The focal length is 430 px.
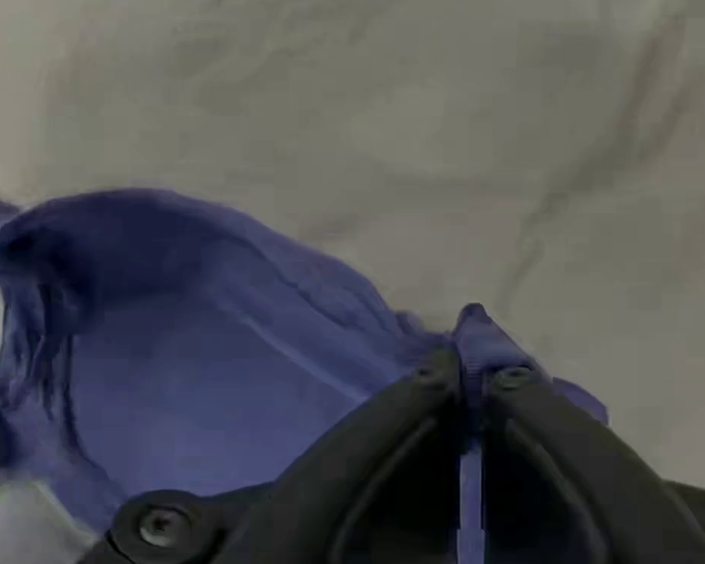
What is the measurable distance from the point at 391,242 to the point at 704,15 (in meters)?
0.267

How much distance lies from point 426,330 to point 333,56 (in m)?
0.197

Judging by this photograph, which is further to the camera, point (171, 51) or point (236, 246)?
point (171, 51)

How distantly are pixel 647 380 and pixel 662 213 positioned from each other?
93 mm

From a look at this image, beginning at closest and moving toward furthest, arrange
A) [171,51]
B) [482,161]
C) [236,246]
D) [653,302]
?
[653,302] → [482,161] → [236,246] → [171,51]

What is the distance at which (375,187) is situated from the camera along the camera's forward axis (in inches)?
10.00

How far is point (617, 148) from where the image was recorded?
20.2 centimetres

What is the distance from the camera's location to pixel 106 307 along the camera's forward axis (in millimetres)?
330

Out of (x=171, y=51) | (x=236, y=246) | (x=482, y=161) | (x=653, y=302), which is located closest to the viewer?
(x=653, y=302)

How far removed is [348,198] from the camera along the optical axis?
0.260 metres

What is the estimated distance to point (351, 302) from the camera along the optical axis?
24.5 centimetres

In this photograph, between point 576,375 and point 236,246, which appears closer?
point 576,375

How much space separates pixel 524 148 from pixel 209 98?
24.4 cm

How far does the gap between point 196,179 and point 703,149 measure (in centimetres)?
34.3

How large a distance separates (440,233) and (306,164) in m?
0.100

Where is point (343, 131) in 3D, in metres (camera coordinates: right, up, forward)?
(-0.008, 0.095, 0.266)

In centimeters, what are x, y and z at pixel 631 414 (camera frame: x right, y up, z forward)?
(13.8, -7.9, 19.0)

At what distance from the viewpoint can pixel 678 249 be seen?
18.6 cm

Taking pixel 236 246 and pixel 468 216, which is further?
pixel 236 246

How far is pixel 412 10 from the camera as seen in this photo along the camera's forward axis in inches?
10.21

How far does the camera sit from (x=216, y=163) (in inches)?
11.89

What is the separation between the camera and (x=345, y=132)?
0.266m

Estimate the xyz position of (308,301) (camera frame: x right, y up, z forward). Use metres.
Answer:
(-0.025, -0.012, 0.253)
